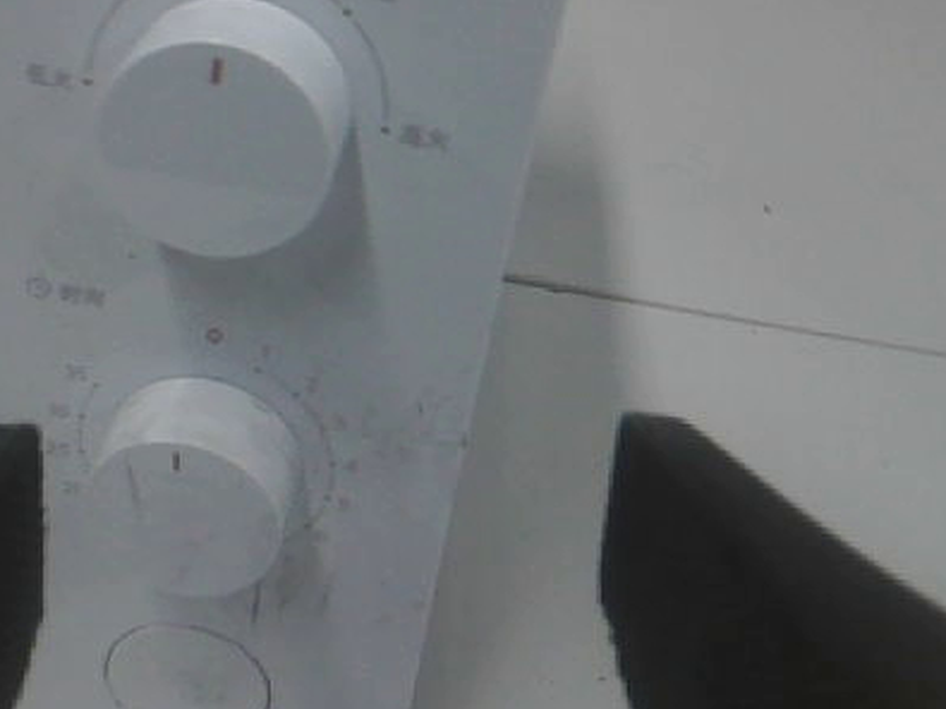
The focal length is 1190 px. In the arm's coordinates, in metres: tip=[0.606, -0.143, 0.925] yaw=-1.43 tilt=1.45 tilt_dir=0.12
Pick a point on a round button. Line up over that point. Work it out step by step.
Round button: at (185, 683)
Going straight down, the gripper lands: below the image
Error right in the image: about -0.006 m
Error up in the image: about 0.086 m
Image right, in the arm's axes = (cos(yaw), sin(yaw)) = (cos(-1.43), sin(-1.43)) = (0.140, -0.990)
Image up, in the arm's axes = (-sin(yaw), cos(yaw)) = (0.990, 0.140)
Move = error right * image right + error up * image up = -0.006 * (0.140, -0.990) + 0.086 * (0.990, 0.140) = (0.084, 0.018) m
New position = tip + move = (0.606, -0.143) + (0.084, 0.018) = (0.690, -0.125) m
Length of the move = sqrt(0.084^2 + 0.018^2) = 0.086 m
Lined up already (within 0.02 m)? 0.086 >= 0.02, so no
